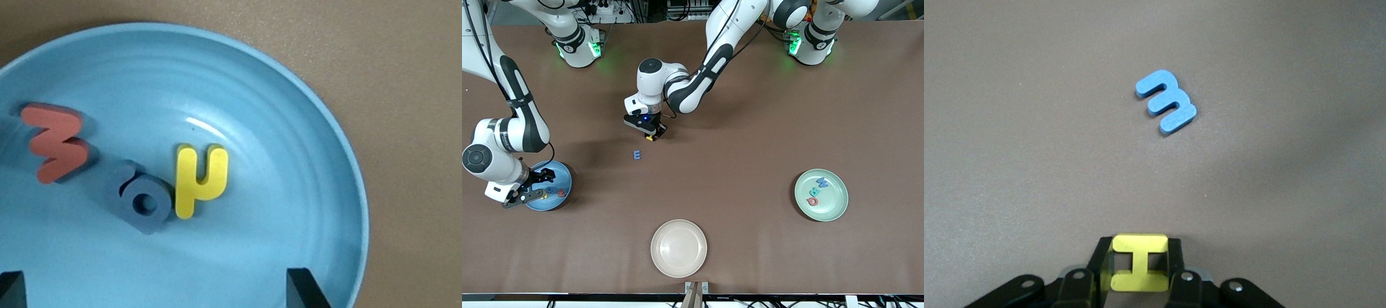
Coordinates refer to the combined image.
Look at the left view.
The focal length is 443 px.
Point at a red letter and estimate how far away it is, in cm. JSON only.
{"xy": [54, 143], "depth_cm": 19.0}
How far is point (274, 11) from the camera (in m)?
0.199
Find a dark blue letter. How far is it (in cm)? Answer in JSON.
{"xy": [138, 200], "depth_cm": 20.2}
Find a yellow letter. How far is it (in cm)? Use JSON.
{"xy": [186, 188], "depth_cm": 19.8}
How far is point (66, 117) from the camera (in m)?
0.189
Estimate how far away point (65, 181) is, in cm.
20.1
